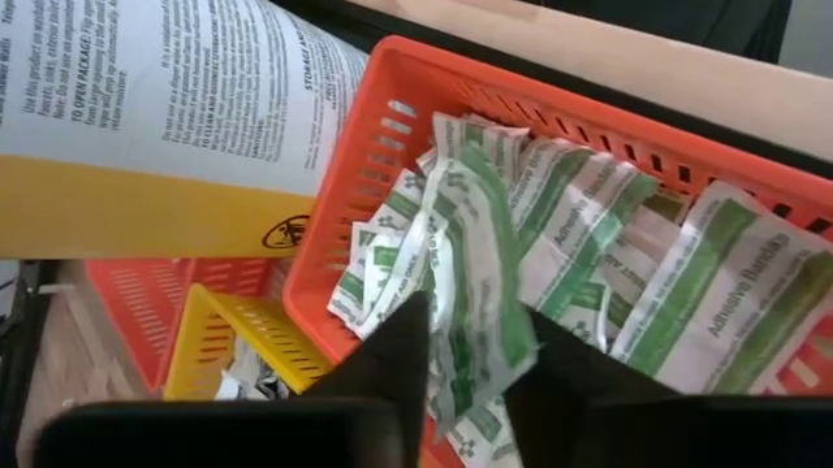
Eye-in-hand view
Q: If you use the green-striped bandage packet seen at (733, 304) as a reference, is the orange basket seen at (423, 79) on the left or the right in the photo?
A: Left
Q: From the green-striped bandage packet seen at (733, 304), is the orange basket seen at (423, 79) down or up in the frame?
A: Up
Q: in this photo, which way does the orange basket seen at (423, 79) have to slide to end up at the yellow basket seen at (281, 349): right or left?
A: Left
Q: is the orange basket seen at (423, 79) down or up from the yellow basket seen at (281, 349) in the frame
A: Up
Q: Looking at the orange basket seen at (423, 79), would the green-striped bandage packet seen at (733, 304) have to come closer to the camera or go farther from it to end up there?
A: Farther
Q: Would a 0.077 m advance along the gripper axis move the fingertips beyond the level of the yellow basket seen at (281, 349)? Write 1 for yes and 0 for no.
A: 1
